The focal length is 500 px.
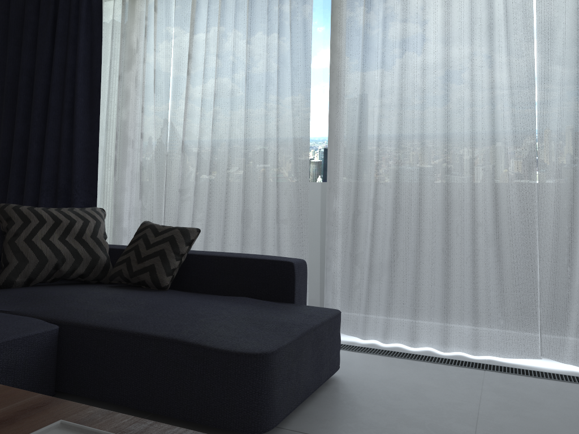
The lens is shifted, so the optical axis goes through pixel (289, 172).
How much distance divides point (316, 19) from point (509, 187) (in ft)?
5.37

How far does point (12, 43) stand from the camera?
4.25 metres

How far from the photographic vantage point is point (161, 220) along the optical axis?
3590mm

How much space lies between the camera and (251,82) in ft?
11.0

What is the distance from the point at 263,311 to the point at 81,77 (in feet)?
8.84

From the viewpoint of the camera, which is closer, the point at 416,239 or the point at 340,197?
the point at 416,239

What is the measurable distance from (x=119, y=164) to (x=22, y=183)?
1.00 m

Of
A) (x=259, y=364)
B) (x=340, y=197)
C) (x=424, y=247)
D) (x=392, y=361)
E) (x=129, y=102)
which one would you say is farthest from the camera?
(x=129, y=102)

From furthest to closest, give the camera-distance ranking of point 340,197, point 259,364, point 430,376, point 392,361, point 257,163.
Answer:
point 257,163 → point 340,197 → point 392,361 → point 430,376 → point 259,364

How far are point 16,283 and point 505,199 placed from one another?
2.57 m

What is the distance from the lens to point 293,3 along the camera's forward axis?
3.30 m

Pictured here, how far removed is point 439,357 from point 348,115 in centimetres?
146

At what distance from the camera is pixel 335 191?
3.03m

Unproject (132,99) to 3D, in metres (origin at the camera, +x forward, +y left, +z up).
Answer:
(3.84, 1.21, 0.56)

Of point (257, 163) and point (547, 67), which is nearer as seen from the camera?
point (547, 67)

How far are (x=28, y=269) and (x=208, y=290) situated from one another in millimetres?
916

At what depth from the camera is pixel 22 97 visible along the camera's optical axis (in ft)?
13.6

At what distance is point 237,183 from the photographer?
341 centimetres

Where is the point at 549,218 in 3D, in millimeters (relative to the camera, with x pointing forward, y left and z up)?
(2580, -1345, -241)

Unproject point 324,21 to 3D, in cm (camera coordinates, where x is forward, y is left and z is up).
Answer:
(333, -23, 101)

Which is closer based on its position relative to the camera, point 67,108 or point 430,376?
point 430,376

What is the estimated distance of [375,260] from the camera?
2.91 meters

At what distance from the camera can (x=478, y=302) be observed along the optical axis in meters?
2.66
